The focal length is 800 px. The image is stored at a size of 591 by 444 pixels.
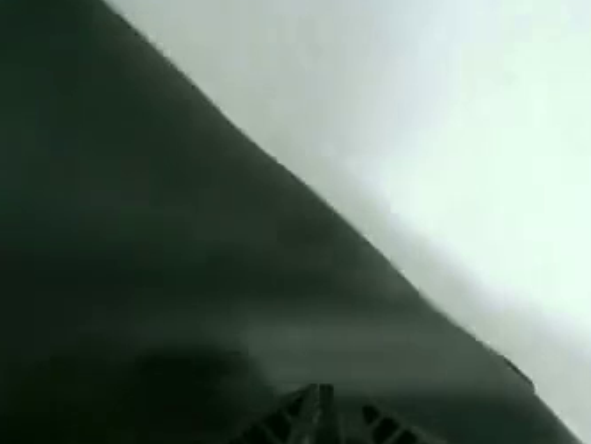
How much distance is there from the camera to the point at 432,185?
0.541ft

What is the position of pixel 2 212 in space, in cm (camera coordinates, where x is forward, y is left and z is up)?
(15.1, 5.2, 0.1)

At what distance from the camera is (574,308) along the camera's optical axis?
167mm

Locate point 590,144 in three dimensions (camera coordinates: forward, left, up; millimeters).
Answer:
(163, -61, 16)

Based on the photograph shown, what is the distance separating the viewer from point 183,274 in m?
0.155

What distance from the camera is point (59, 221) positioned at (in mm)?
152

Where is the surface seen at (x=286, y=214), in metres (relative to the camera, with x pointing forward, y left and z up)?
(0.158, 0.002, 0.002)

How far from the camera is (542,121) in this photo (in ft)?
0.536

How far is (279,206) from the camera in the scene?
0.158 meters

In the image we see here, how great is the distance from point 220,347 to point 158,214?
0.091 ft

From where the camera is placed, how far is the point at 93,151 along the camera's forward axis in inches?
6.02

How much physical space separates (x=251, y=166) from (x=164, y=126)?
1.7 cm

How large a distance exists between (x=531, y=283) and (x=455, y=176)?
0.093ft

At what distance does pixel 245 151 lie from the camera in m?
0.158

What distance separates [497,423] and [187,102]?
89 mm

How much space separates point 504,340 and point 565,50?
61mm

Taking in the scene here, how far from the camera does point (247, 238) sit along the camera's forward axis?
15.6 cm

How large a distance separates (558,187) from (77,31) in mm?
98
